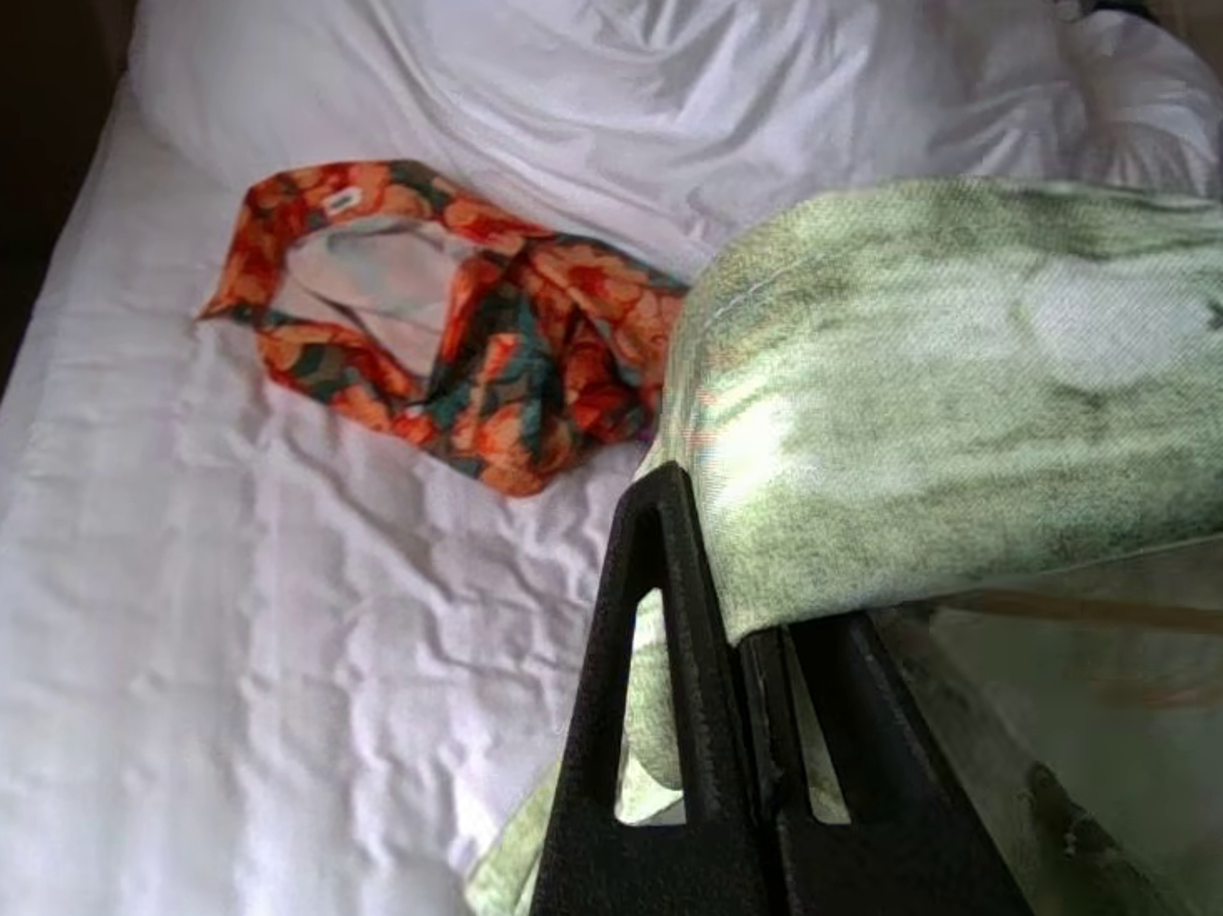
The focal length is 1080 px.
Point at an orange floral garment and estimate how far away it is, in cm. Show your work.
Position in the image: (538, 389)
Endpoints: (396, 434), (495, 206)
Span in the image = sqrt((495 - 396)^2 + (434 - 206)^2) = 249 px
Actual span ≈ 20.4 cm
Depth = focal length * actual span / span in the image = 1080 * 20.4 / 249 = 88.5 cm
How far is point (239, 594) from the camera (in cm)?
75.2
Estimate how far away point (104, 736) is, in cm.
67.0
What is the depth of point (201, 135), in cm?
102.1
